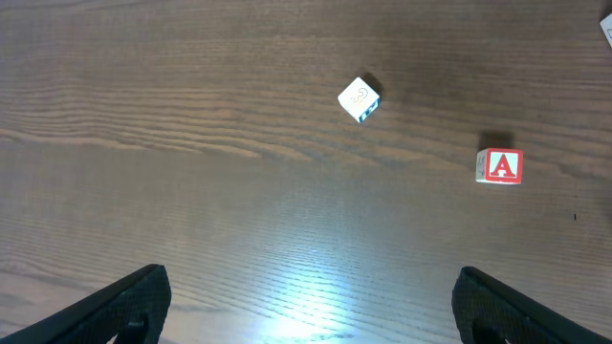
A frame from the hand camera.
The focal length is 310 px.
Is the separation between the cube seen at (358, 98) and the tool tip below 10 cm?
No.

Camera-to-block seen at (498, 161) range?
27.5 cm.

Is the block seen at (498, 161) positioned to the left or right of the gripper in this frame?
Right.

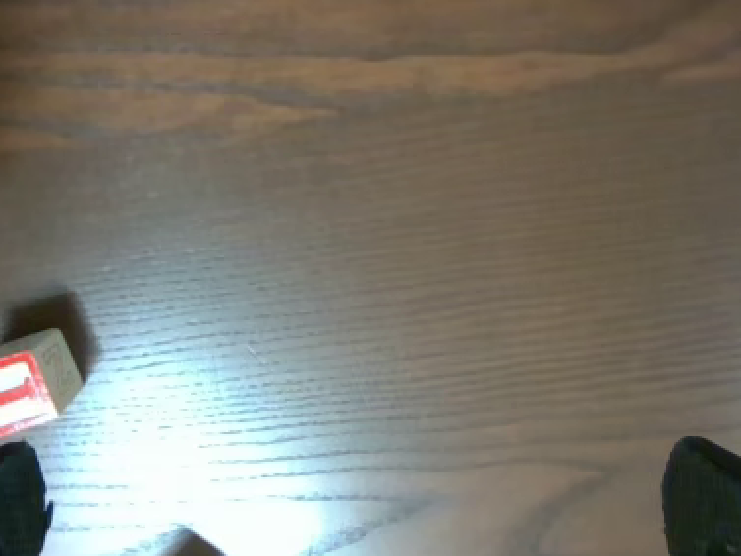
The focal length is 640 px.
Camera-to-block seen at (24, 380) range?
24.6 cm.

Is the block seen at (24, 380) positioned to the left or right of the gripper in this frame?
Left.

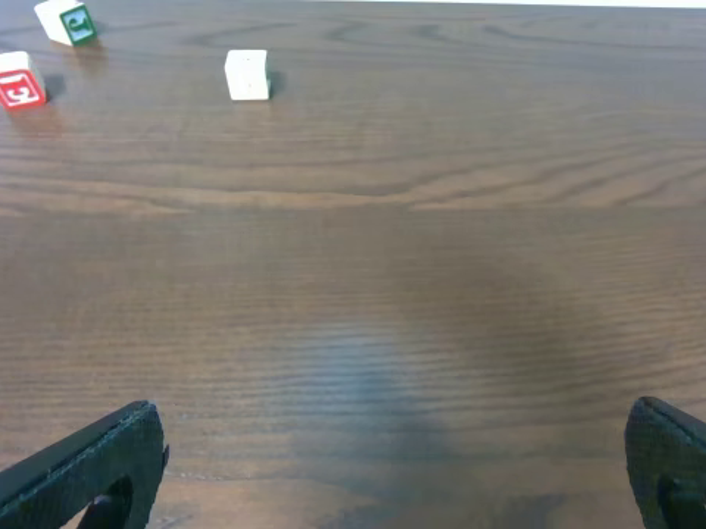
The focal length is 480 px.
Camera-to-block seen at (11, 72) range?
35.6 cm.

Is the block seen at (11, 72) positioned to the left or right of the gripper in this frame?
Left.

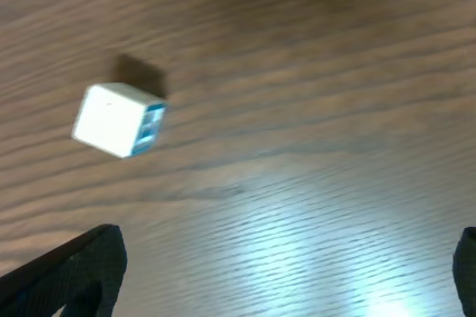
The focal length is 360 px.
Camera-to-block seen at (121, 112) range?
18.4 cm.

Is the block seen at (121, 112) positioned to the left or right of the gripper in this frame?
Left.

